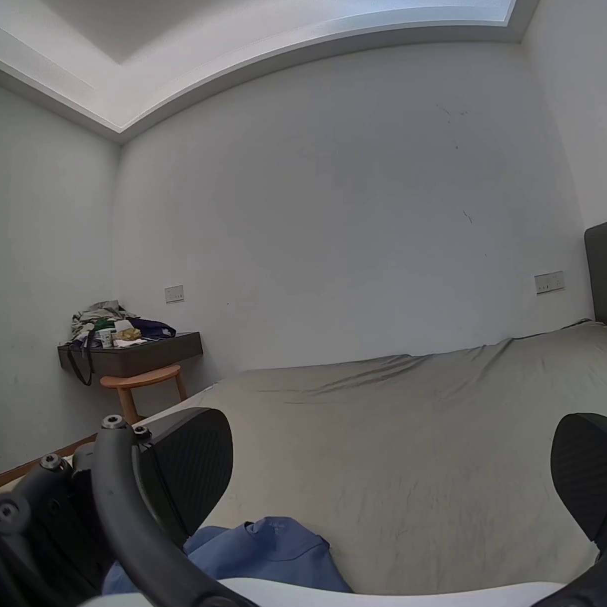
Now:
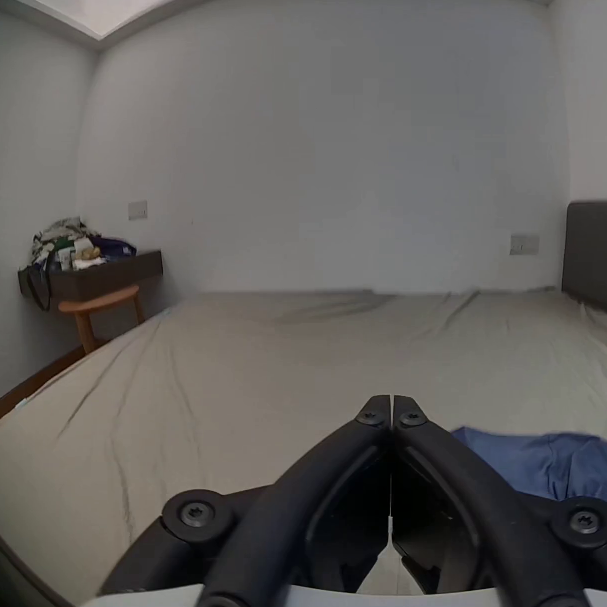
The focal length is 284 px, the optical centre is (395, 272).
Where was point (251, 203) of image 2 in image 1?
[281, 283]
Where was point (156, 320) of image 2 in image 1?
[198, 396]
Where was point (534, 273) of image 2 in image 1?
[565, 309]
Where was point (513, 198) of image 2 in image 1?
[529, 240]
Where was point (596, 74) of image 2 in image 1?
[579, 98]
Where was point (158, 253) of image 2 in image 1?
[197, 334]
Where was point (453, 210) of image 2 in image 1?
[474, 263]
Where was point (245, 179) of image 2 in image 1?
[273, 261]
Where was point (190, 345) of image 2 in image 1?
[232, 417]
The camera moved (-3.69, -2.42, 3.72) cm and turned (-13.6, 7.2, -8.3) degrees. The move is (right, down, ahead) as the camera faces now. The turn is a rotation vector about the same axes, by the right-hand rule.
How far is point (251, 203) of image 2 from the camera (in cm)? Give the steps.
Match in image 1: (281, 283)
Lens distortion: too large to triangulate
Estimated depth ≈ 125.3 cm
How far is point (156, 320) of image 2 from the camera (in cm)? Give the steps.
Match in image 1: (198, 396)
Lens distortion: too large to triangulate
Estimated depth ≈ 88.6 cm
